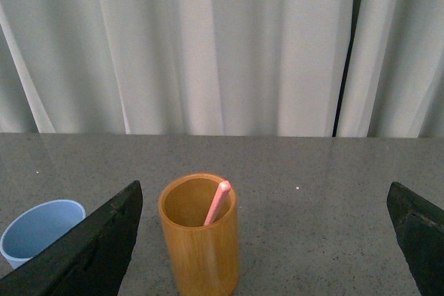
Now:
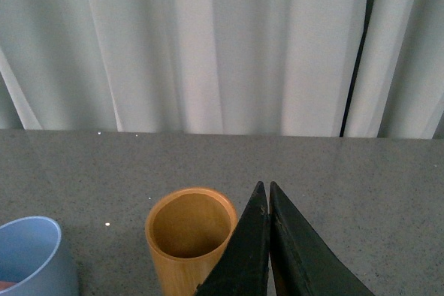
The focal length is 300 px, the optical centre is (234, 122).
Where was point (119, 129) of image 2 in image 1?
[127, 132]
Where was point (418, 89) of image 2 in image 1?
[403, 91]
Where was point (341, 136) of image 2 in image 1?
[333, 136]
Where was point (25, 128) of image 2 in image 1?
[40, 131]
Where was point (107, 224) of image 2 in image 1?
hidden
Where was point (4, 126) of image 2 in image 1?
[21, 130]
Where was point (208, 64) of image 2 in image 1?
[209, 71]
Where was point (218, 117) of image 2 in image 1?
[219, 119]
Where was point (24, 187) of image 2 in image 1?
[42, 183]
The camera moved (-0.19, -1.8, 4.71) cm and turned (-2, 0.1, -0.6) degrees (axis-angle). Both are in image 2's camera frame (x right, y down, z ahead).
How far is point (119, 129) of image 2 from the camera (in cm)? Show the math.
Match in image 1: (127, 132)
Lens distortion: small
Corrected for the turn = (127, 132) rotated by (2, -0.1, 0.6) degrees = (126, 120)
Shift in y = 120 - 129 = -9 px, too small to triangulate
Estimated depth: about 61.0 cm
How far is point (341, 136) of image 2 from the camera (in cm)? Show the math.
Match in image 1: (333, 136)
Lens distortion: small
Corrected for the turn = (333, 136) rotated by (2, -0.1, 0.6) degrees = (332, 127)
Shift in x = 332 - 341 = -9 px, too small to triangulate
Estimated depth: about 61.2 cm
